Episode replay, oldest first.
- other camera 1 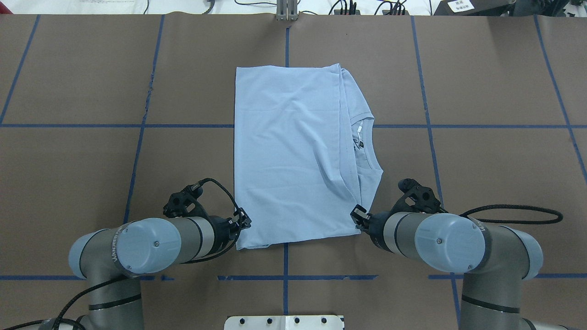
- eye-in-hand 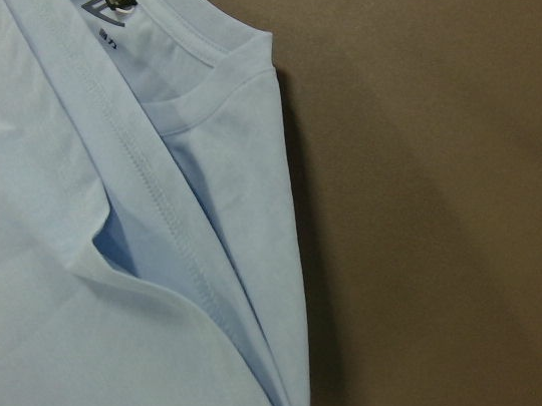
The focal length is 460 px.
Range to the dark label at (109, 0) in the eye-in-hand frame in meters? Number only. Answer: 0.25
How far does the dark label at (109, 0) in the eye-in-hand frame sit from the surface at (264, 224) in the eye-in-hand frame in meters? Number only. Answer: 0.16
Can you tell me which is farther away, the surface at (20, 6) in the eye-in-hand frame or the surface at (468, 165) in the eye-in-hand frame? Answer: surface at (20, 6) in the eye-in-hand frame
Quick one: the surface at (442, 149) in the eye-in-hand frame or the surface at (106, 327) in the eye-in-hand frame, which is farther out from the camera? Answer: surface at (106, 327) in the eye-in-hand frame
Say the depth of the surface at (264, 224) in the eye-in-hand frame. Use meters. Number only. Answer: 0.20
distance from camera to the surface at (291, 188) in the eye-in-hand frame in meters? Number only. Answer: 0.22
